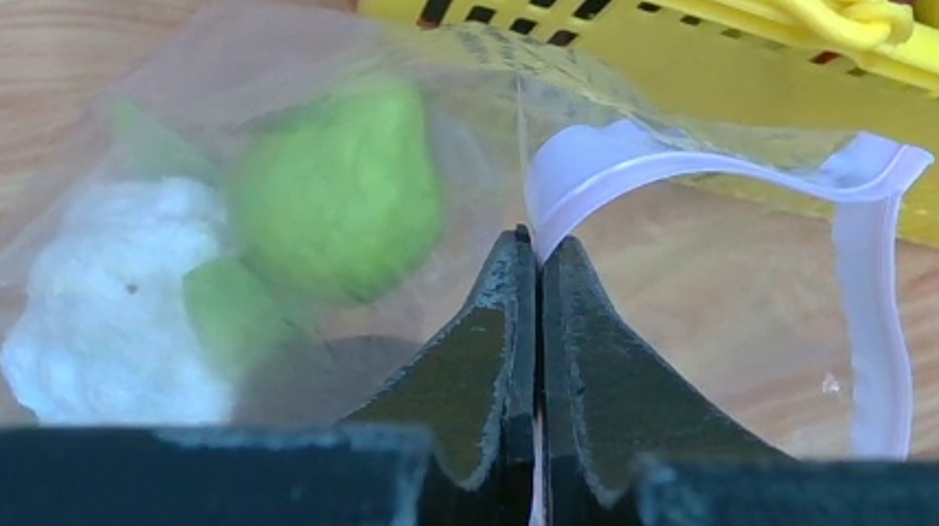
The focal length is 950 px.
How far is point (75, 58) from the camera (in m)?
0.414
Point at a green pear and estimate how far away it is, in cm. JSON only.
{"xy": [336, 189], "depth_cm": 31.3}
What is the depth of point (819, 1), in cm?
26.0
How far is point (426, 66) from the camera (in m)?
0.327
